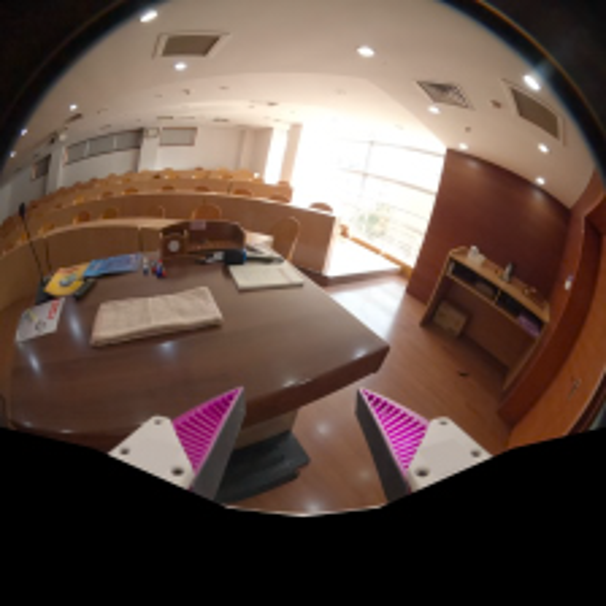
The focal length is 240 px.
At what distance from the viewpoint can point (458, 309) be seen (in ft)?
9.324

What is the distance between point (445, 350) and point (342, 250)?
271.9 cm

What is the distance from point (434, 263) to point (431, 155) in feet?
7.068

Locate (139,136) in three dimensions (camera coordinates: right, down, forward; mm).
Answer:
(-4765, -4806, 4139)

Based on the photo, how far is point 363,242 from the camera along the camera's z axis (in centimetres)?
502.5

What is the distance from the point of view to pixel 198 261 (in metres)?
0.918

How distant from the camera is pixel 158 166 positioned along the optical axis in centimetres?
504.3

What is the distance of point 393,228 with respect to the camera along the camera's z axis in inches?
174.05

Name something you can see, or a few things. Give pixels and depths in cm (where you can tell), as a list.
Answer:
- dark brown table (258, 347): 57.3 cm
- wooden cabinet (488, 304)
- pale folded towel (155, 315): 55.4 cm

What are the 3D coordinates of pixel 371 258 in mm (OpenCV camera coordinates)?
(1342, -855, 4452)

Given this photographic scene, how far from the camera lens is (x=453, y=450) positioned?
2.67 inches

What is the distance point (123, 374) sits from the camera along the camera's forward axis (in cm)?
38.6

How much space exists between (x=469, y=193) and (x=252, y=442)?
3.877 metres

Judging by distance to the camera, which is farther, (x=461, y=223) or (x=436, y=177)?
(x=436, y=177)

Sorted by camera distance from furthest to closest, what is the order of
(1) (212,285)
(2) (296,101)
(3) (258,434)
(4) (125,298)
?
1. (2) (296,101)
2. (3) (258,434)
3. (1) (212,285)
4. (4) (125,298)

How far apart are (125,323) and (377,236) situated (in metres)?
4.970

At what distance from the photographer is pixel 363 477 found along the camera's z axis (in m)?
1.101

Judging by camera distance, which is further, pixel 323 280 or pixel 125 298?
pixel 323 280
